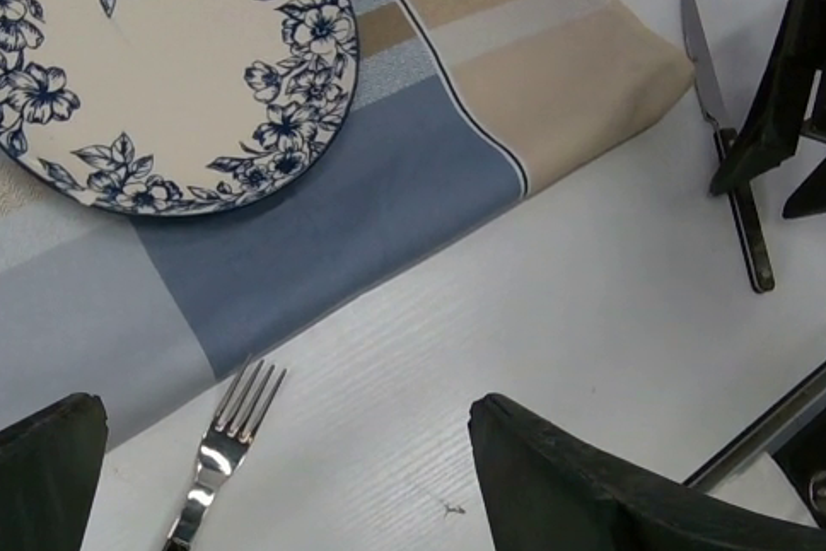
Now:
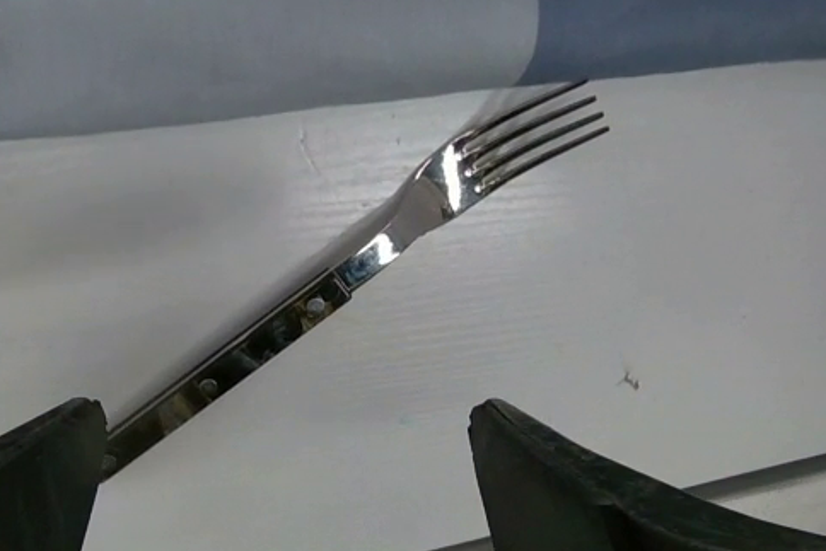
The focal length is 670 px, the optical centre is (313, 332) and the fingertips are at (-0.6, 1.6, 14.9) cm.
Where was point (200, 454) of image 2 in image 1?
out of view
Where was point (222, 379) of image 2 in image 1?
out of view
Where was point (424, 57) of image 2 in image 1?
[150, 393]
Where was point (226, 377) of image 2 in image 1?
out of view
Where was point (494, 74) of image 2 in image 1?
[197, 381]
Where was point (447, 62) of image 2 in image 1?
[165, 388]
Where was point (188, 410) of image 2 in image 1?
out of view
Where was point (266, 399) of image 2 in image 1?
out of view
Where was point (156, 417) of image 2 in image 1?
out of view
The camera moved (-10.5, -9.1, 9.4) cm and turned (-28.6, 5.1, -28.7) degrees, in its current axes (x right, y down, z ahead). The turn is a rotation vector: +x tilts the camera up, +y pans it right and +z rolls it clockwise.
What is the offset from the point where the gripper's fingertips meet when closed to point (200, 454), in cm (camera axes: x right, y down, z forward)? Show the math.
In image 1: out of view, so can't triangulate
Depth ≈ 25.1 cm
Right of the camera = (x - centre x) * depth / focal length = (200 - 313) * 25.1 / 670 = -4.2 cm
Down from the camera = (y - centre y) * depth / focal length = (454 - 332) * 25.1 / 670 = 4.6 cm
Offset = (right, down, depth) - fingertips = (-4.2, 4.6, 25.1) - (-0.6, 1.6, 14.9) = (-3.6, 3.0, 10.2) cm
Would the fingertips close on that exact spot? no
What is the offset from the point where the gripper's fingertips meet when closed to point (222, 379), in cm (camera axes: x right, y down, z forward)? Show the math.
In image 1: out of view, so can't triangulate
Depth ≈ 23.0 cm
Right of the camera = (x - centre x) * depth / focal length = (222 - 313) * 23.0 / 670 = -3.1 cm
Down from the camera = (y - centre y) * depth / focal length = (379 - 332) * 23.0 / 670 = 1.6 cm
Offset = (right, down, depth) - fingertips = (-3.1, 1.6, 23.0) - (-0.6, 1.6, 14.9) = (-2.5, 0.0, 8.1) cm
Would the fingertips close on that exact spot? no
